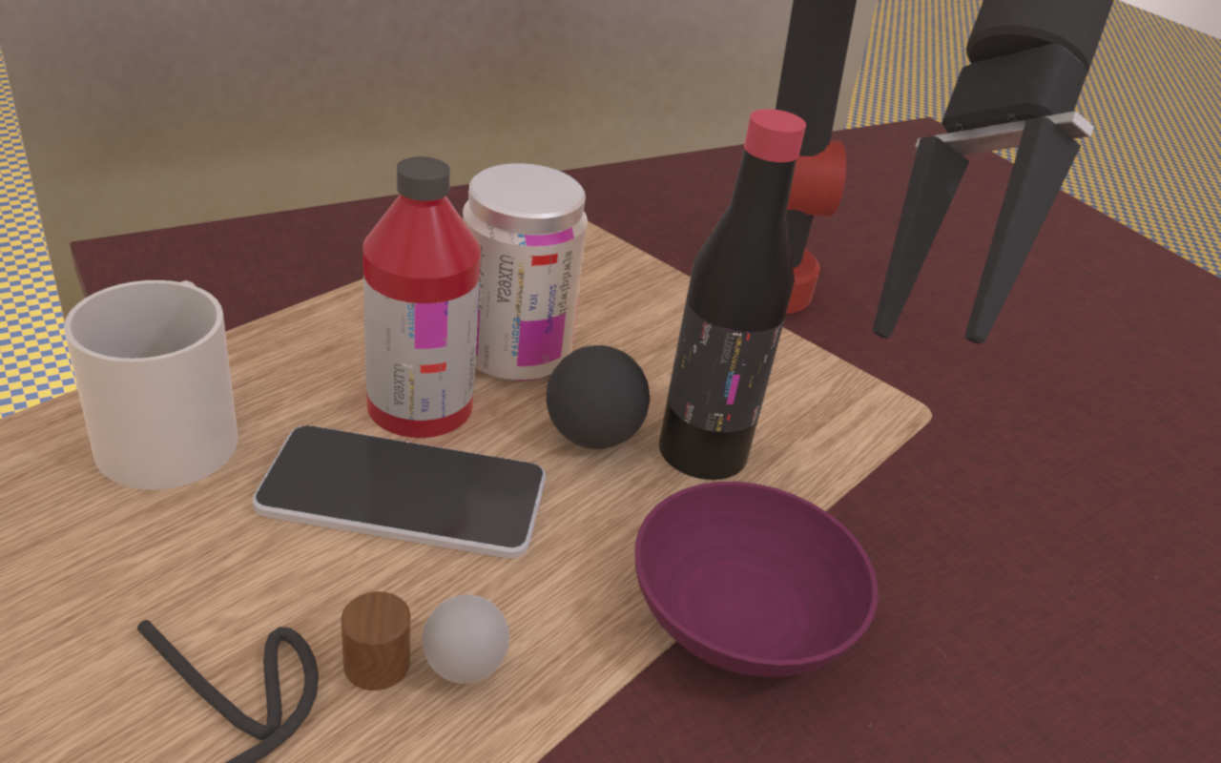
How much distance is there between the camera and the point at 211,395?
588mm

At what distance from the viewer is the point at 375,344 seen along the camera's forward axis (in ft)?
2.070

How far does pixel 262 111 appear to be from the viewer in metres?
0.965

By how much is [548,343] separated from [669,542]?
0.597 feet

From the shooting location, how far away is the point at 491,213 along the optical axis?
0.649 m

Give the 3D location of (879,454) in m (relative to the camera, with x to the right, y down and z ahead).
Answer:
(0.183, 0.050, 0.706)

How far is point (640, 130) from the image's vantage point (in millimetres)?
1209

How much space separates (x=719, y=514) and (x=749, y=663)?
0.120 metres

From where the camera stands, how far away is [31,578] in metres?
0.538

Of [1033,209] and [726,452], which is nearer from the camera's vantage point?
[1033,209]

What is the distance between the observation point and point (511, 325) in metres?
0.688

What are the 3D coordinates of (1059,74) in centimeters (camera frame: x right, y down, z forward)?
(22.1, -15.1, 51.0)

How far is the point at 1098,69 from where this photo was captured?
3927 millimetres

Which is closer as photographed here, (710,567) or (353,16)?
(710,567)

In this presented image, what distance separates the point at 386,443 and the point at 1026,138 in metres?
0.400

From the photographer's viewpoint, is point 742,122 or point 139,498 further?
point 742,122

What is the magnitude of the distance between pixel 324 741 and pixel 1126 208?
9.727 feet
